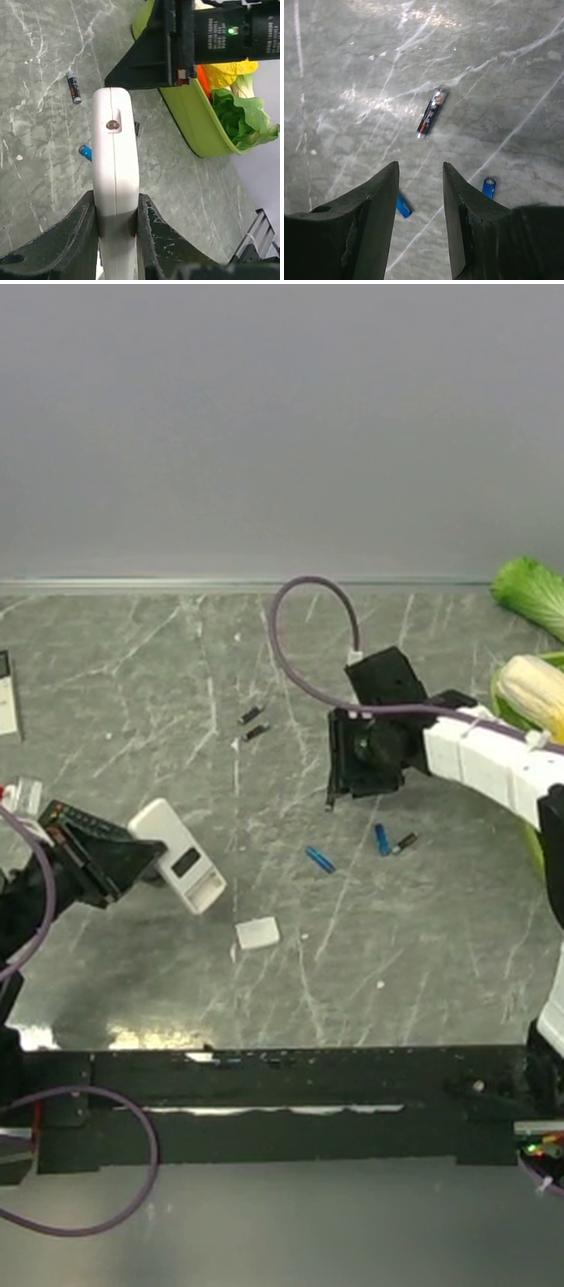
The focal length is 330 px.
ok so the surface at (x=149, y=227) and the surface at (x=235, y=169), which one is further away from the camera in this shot The surface at (x=235, y=169)
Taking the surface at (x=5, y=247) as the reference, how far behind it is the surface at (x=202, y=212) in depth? 11.9 in
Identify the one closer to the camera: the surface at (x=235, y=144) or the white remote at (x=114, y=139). The white remote at (x=114, y=139)
